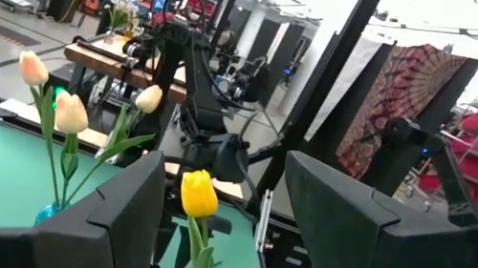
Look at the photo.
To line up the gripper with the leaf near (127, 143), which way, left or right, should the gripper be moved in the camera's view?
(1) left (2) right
(1)
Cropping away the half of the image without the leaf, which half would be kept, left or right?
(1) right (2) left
(2)
